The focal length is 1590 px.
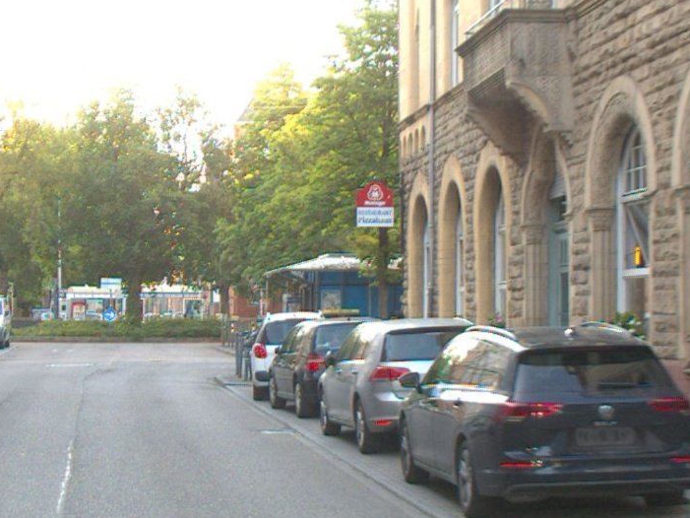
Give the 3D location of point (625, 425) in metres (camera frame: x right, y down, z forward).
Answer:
(2.06, 1.18, 11.93)

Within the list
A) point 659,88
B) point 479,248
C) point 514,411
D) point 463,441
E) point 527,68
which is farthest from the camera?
point 479,248

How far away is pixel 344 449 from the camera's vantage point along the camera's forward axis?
18.8m

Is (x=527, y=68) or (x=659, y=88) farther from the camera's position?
(x=527, y=68)

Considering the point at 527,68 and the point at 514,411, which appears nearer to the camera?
the point at 514,411

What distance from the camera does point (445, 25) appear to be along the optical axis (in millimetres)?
31444

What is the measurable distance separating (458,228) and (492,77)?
7.94 m

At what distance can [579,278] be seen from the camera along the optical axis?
891 inches

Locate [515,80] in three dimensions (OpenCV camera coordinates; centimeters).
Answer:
(237, -239, 2268)

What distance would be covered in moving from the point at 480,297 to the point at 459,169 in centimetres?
284

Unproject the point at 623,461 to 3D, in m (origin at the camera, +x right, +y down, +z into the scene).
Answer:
(2.06, 1.43, 12.00)

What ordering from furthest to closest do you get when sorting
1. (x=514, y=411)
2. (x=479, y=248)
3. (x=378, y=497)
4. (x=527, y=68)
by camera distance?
1. (x=479, y=248)
2. (x=527, y=68)
3. (x=378, y=497)
4. (x=514, y=411)

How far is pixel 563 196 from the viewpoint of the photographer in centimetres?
2505

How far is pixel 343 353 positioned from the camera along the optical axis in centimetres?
2044

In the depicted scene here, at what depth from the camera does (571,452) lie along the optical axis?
12018 mm

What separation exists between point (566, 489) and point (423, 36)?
71.7 ft

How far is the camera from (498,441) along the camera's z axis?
12.1 m

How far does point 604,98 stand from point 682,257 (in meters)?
3.40

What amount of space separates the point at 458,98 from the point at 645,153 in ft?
30.3

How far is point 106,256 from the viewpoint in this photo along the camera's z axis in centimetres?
7901

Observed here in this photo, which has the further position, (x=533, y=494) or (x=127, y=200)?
(x=127, y=200)

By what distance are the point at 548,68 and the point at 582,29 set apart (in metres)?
0.69

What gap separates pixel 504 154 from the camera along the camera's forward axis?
2538cm
